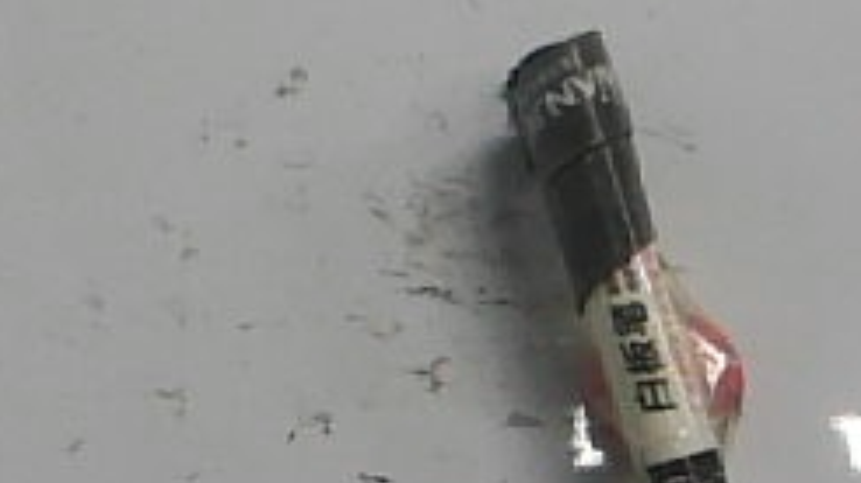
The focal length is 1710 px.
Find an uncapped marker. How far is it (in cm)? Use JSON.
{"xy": [656, 421], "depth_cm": 30.9}
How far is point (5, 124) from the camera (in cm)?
34.4
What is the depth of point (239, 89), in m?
0.345
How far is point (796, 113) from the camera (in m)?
0.344
